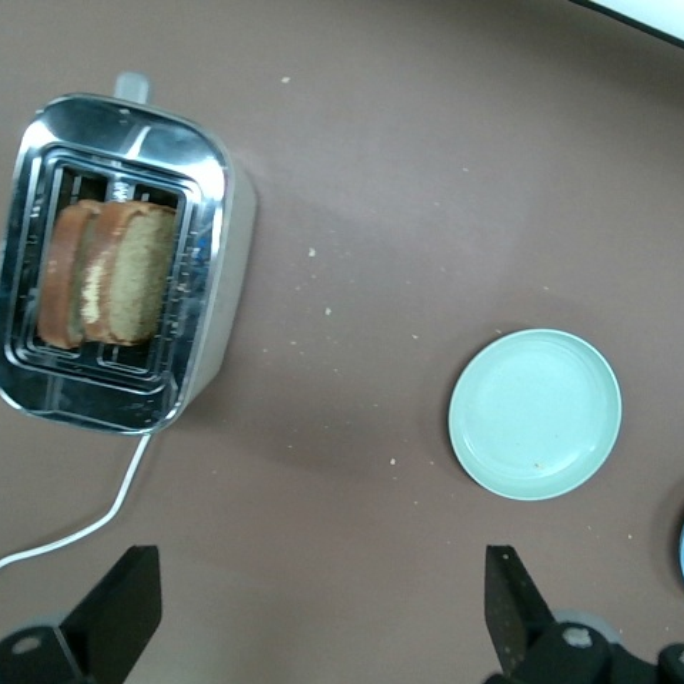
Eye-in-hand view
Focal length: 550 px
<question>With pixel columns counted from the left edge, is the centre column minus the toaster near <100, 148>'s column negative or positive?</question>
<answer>Positive.</answer>
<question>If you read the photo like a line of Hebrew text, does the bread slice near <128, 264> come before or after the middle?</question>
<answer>After.</answer>
